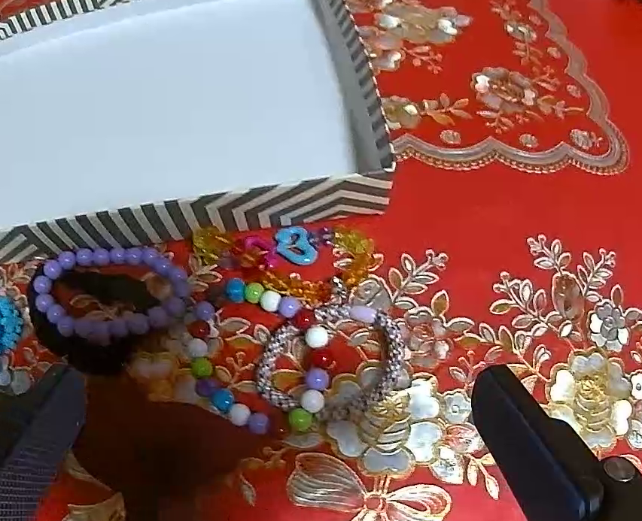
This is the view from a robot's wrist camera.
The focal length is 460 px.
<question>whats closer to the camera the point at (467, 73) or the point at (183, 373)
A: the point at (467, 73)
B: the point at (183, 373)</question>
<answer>B</answer>
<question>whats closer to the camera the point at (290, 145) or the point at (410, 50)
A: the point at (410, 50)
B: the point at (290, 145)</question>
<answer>B</answer>
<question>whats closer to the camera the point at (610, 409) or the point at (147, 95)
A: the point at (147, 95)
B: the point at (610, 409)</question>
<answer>B</answer>
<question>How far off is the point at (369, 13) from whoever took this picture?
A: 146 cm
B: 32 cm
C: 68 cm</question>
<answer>B</answer>
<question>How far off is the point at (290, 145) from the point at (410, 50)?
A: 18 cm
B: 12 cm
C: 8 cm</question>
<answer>B</answer>
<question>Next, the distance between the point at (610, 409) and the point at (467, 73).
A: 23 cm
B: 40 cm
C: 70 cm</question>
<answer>A</answer>
